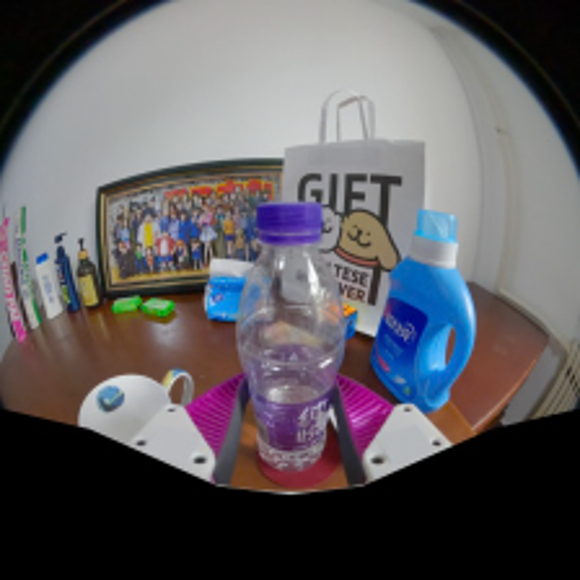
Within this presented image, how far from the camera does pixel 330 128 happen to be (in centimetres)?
54.9

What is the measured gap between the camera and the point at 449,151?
62.7 centimetres

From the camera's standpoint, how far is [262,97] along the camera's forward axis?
47.3 cm

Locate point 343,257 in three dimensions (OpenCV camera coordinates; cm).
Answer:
(9.2, -5.5, 39.4)

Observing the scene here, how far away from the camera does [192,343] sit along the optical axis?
1.227 feet

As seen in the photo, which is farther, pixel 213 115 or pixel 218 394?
pixel 213 115

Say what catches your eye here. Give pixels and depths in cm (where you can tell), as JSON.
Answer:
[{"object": "clear plastic water bottle", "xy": [291, 332]}, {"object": "white paper gift bag", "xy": [358, 203], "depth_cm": 34.2}, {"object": "blue detergent bottle", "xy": [431, 317], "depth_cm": 20.3}]

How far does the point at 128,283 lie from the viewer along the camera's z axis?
0.529m

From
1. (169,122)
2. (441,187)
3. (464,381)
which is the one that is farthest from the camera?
(441,187)

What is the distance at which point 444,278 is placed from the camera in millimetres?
188

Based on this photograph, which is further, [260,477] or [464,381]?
[464,381]

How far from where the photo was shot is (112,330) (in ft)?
1.242

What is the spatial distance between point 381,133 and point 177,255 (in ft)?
2.430

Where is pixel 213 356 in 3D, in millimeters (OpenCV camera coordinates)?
(-128, 110, 345)

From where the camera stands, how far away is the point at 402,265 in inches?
9.34

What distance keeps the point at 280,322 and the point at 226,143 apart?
619 millimetres

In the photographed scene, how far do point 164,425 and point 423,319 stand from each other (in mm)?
244

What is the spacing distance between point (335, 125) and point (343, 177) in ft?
1.203
